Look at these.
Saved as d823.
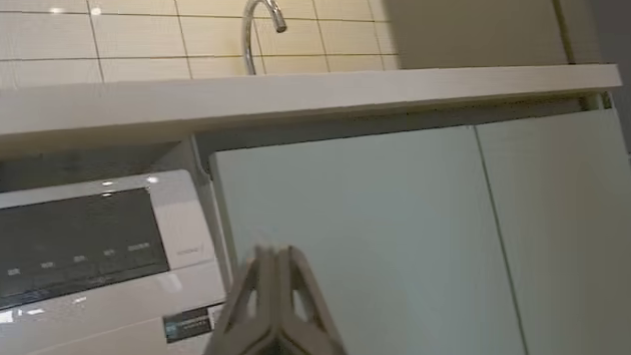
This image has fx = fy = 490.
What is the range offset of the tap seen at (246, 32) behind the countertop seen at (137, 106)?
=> Roughly 475 mm.
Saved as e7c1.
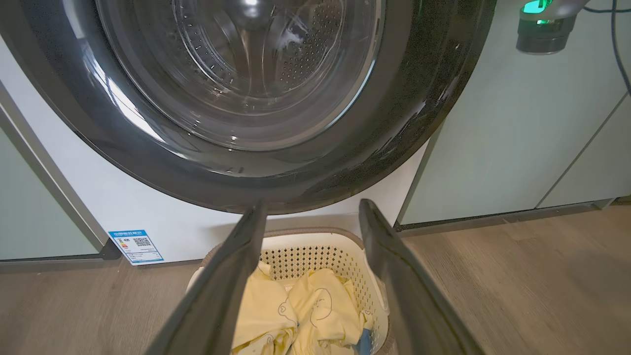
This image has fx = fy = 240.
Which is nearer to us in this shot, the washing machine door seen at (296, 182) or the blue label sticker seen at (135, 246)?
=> Closer: the washing machine door
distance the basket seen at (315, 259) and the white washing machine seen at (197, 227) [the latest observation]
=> Roughly 243 mm in a straight line.
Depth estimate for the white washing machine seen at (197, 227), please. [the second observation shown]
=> The white washing machine seen at (197, 227) sits about 463 mm away.
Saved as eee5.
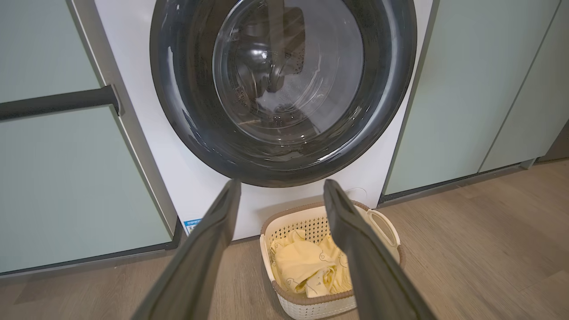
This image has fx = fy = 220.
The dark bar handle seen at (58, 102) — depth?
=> The depth is 346 mm.
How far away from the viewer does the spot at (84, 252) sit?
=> It's roughly 527 mm from the lens.
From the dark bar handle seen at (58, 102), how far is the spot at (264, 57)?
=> About 363 mm.
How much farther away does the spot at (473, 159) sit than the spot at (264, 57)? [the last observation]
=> 321 mm more distance.
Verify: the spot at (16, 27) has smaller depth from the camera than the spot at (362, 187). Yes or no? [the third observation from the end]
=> No.
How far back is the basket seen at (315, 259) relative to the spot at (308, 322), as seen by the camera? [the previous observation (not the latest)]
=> Something like 97 mm.
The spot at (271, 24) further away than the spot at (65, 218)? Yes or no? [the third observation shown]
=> No.
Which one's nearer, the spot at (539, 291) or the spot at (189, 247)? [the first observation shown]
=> The spot at (189, 247) is closest.
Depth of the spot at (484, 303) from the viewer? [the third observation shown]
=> Somewhere near 491 mm.
